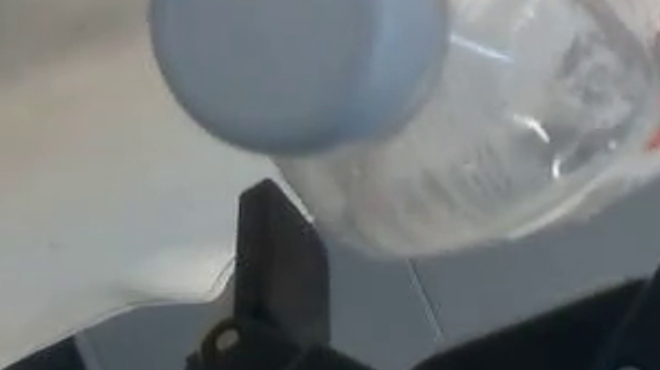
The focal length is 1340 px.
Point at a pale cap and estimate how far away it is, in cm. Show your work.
Pixel: (295, 14)
Edges: (149, 16), (448, 16)
Size in the image = 448 - 149 = 299 px
Actual size ~ 3.5 cm
Distance from the camera = focal length * actual size / size in the image = 1340 * 3.5 / 299 = 15.7 cm
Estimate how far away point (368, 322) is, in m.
1.371
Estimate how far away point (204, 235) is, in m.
0.654
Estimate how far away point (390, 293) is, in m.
1.358
